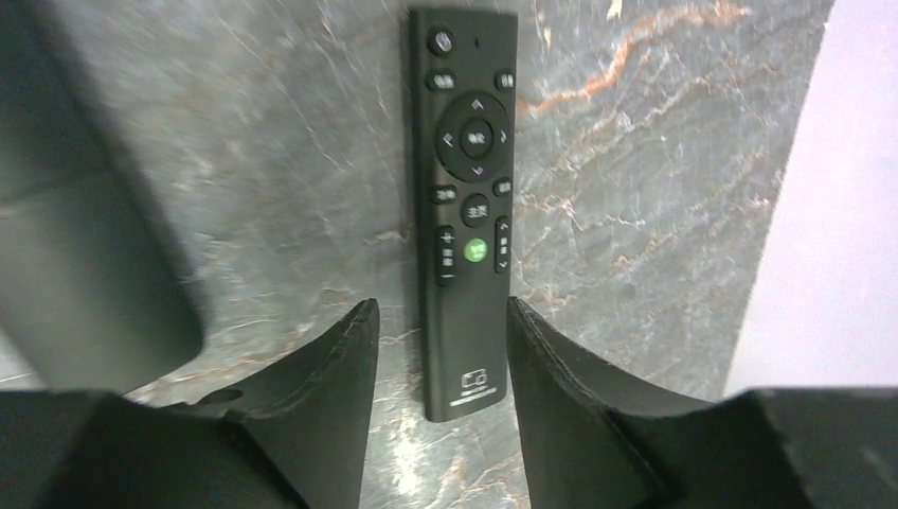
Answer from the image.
**how far sideways is the remote control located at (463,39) from the tool tip
Report lengths in inches.**
Estimate: 0.3 inches to the right.

**How far must I push the gripper forward so the fingertips line up with the remote control (inches)?**
Close to 2.5 inches.

